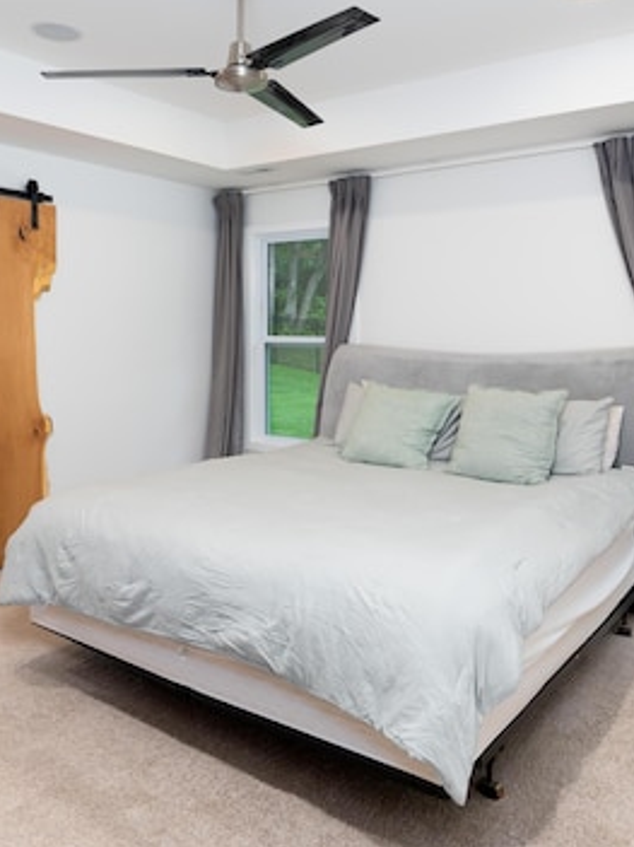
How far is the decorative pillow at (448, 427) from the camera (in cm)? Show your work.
Edges: (461, 396), (437, 462)
True size ≈ 35.8 cm
Size in pixels = √((461 - 437)² + (462 - 396)²) = 70 px
Focal length ≈ 760 px
Distance = focal length · true size / size in pixels = 760 · 35.8 / 70 = 388.7 cm
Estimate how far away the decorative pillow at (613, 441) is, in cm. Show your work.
Edges: (618, 404), (607, 469)
True size ≈ 31.5 cm
Size in pixels = √((618 - 607)² + (469 - 404)²) = 66 px
Distance = focal length · true size / size in pixels = 760 · 31.5 / 66 = 362.7 cm
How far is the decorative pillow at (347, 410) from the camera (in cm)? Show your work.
Edges: (357, 382), (338, 447)
True size ≈ 38.8 cm
Size in pixels = √((357 - 338)² + (447 - 382)²) = 68 px
Distance = focal length · true size / size in pixels = 760 · 38.8 / 68 = 433.6 cm
